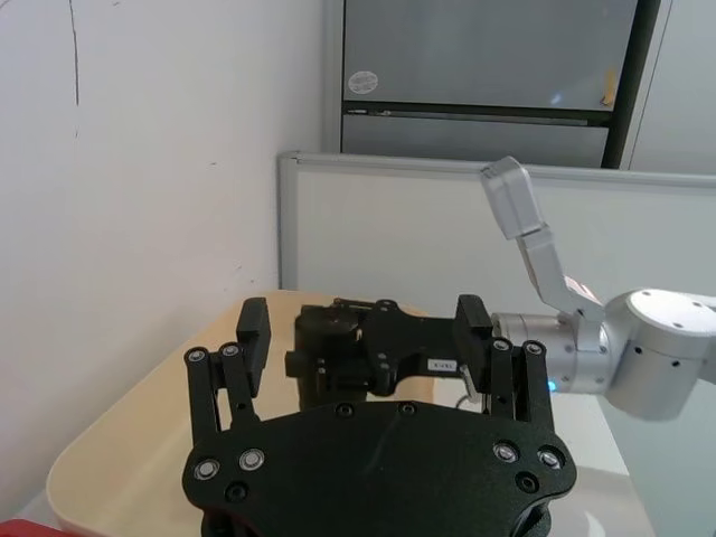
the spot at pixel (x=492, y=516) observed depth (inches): 3.8
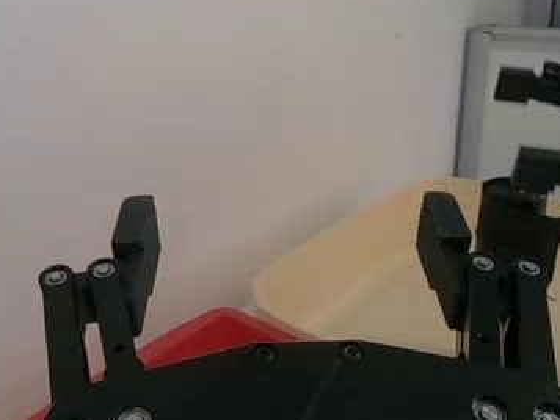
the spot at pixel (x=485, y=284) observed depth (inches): 6.0
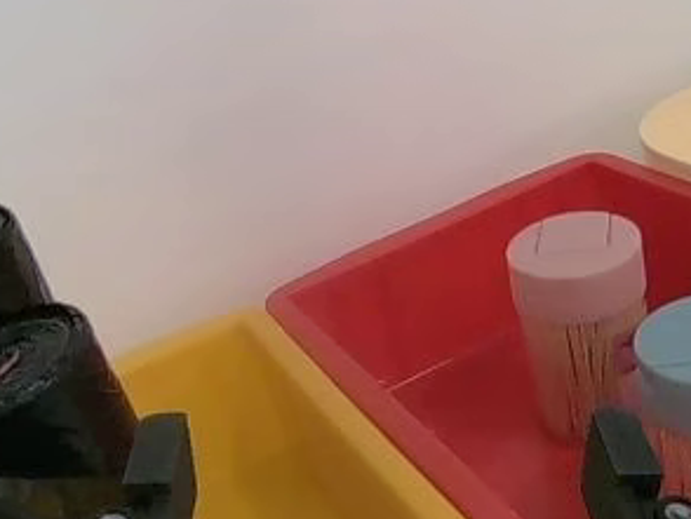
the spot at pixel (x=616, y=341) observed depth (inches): 13.8
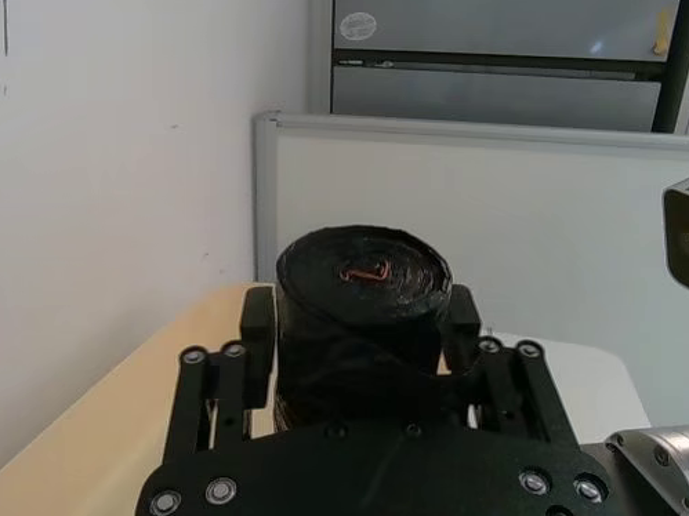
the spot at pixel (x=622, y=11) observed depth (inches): 43.6
